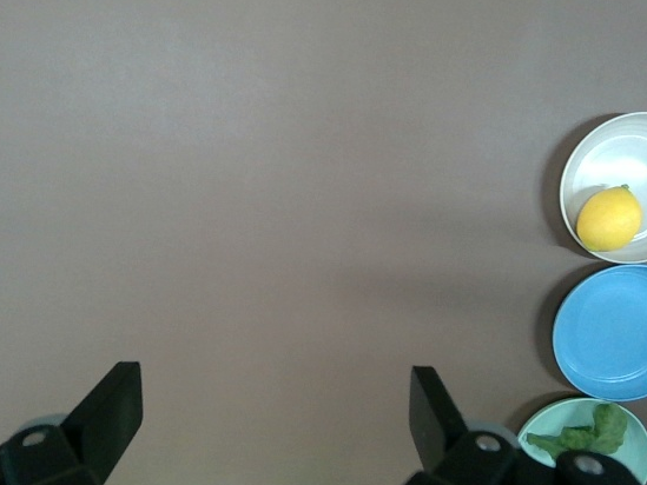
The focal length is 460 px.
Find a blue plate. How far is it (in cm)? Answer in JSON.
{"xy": [618, 333], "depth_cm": 63.3}
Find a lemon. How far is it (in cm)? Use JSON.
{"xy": [608, 220], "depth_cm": 57.0}
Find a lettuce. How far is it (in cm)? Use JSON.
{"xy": [579, 437], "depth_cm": 64.8}
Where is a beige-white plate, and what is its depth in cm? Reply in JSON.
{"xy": [646, 153], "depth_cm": 59.9}
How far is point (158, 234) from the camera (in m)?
0.626
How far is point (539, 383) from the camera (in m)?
0.653
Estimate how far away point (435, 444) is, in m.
0.119
